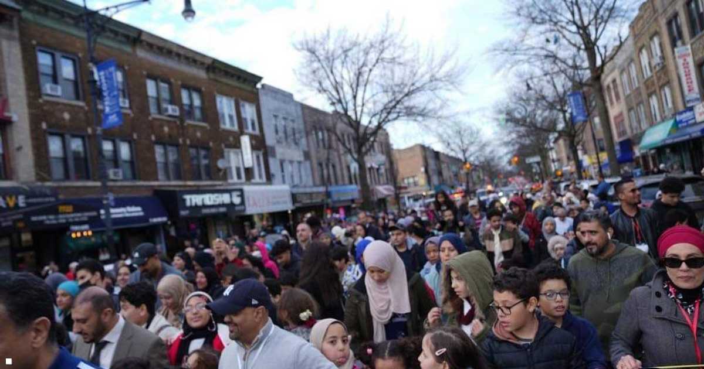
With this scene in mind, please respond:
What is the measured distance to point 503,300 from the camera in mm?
3104

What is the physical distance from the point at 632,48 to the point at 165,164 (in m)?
30.5

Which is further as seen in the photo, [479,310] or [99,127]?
[99,127]

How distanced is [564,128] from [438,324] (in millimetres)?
56978

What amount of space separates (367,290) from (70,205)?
1521 centimetres

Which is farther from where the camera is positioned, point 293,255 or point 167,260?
point 167,260

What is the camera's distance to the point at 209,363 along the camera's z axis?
12.3 feet

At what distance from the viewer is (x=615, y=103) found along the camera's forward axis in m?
42.8

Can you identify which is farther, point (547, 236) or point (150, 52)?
point (150, 52)

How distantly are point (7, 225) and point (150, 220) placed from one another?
229 inches

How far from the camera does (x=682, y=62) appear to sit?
22781mm

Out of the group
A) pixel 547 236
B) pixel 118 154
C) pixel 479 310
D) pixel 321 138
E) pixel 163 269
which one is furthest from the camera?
pixel 321 138

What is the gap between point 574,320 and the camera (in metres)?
3.44

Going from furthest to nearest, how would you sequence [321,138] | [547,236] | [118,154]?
[321,138], [118,154], [547,236]

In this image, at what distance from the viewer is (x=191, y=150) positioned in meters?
24.8

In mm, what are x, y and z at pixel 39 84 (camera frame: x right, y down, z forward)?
(-10607, -3396, 17078)

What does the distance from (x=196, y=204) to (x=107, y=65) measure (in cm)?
804

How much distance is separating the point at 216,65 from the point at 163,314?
2361 cm

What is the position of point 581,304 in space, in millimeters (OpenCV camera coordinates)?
(1909, 1005, 4191)

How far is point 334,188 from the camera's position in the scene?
3850cm

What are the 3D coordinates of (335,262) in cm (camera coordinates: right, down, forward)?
(-20, 98, 629)

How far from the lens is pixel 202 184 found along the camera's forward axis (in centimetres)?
2470

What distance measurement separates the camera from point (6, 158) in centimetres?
1592
